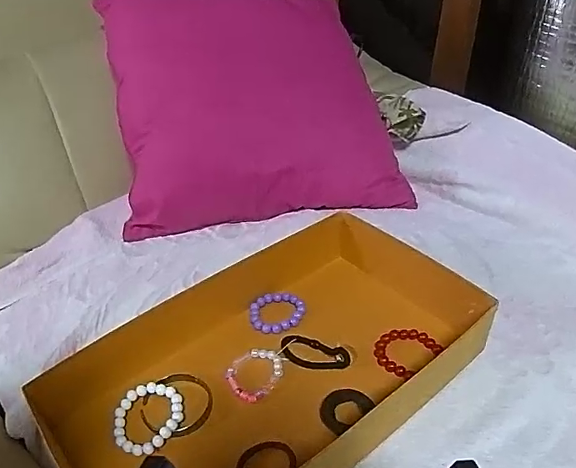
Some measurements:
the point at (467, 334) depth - 39.2 centimeters
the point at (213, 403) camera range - 40.4 centimeters
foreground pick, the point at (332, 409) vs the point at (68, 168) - the point at (332, 409)
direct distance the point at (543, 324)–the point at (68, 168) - 60.3 centimeters
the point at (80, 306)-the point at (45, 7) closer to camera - the point at (80, 306)
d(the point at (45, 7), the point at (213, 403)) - 65.1 centimeters
